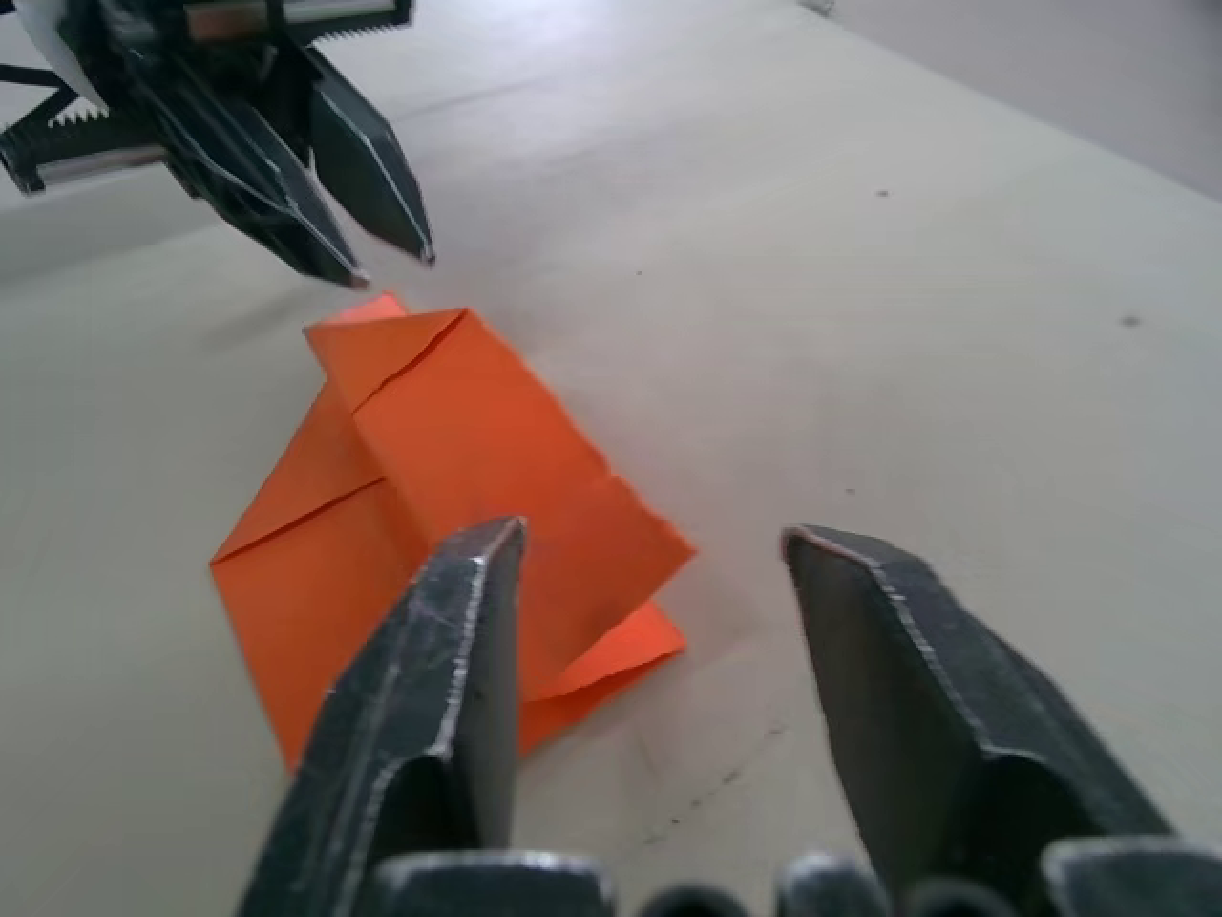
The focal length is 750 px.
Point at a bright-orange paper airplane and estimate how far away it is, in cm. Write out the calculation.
Position in the image: (430, 438)
Opposite edges: (246, 658), (579, 432)
Size in pixels = sqrt((579 - 246)^2 + (658 - 432)^2) = 402 px
Real size: about 8.4 cm
Depth = focal length * real size / size in pixels = 750 * 8.4 / 402 = 15.7 cm
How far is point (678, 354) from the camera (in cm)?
20.5
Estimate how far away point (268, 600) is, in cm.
16.4
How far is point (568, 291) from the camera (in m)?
0.229
